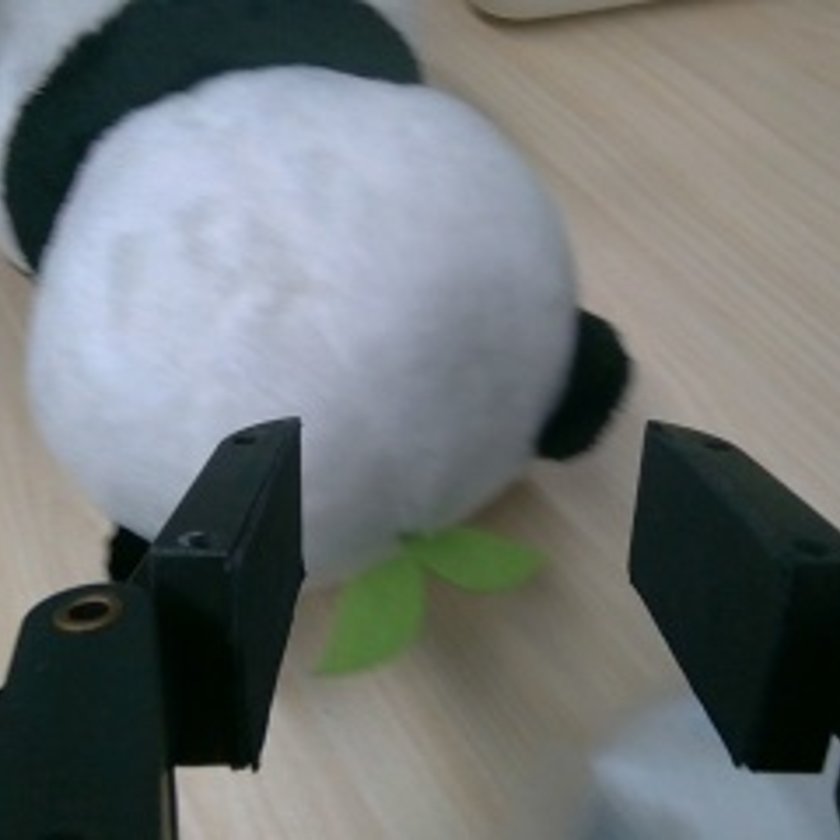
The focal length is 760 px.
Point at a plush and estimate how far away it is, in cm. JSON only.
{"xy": [278, 225], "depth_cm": 14.4}
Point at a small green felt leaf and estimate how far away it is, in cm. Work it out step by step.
Location: (383, 600)
Edge pixels: (352, 582), (390, 657)
Span in the image = √((390 − 352)² + (657 − 582)²) = 84 px
Physical span ≈ 1.8 cm
Distance from the camera = focal length × physical span ÷ span in the image = 760 × 1.8 ÷ 84 = 16.3 cm
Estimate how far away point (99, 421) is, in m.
0.15
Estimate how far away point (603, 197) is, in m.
0.29
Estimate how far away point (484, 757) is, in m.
0.20
